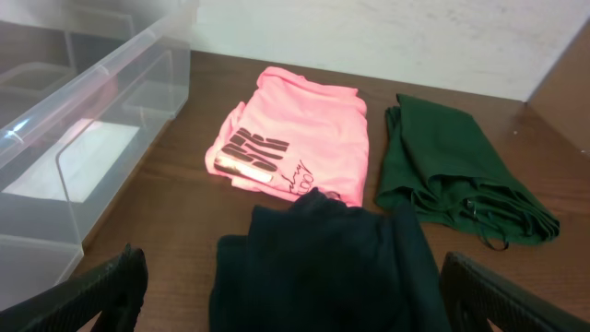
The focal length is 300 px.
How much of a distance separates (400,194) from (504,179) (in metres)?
0.119

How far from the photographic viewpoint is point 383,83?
0.599m

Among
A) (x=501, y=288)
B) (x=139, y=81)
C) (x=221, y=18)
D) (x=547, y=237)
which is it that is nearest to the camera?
(x=501, y=288)

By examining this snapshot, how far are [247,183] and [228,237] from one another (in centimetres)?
6.5

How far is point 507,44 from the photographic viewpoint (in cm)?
56.7

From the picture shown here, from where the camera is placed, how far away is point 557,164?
1.534 feet

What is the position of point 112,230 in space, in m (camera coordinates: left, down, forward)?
(0.158, 0.057, 0.261)

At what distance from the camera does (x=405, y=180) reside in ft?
1.043

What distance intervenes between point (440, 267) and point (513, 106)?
1.659 feet

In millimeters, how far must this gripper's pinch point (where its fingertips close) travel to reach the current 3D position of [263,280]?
146

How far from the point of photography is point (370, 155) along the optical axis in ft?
1.328

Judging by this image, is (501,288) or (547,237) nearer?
(501,288)

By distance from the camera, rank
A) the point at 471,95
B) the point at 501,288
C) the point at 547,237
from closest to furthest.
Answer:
the point at 501,288 → the point at 547,237 → the point at 471,95

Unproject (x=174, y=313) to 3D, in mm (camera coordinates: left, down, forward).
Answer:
(86, 109, 219)

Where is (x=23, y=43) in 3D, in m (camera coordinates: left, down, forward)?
(0.421, -0.190, 0.465)

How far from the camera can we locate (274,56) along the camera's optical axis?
1.928 ft

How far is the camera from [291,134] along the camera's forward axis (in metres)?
0.374

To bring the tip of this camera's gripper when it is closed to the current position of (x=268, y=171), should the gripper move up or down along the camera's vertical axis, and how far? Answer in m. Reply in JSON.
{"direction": "up", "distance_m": 0.027}

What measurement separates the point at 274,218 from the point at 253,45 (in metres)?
0.418

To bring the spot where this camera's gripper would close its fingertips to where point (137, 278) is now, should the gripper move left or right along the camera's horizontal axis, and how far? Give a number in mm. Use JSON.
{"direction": "left", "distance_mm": 47}

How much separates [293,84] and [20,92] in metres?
0.362

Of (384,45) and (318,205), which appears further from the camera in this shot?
(384,45)

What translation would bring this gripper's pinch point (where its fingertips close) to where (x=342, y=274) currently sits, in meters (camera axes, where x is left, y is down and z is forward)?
(-0.041, 0.054, 0.147)

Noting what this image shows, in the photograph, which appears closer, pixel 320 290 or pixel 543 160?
pixel 320 290

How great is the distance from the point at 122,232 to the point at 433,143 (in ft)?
1.203

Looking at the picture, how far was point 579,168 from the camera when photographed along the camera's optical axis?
1.536ft

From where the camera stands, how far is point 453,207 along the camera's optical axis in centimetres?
31.0
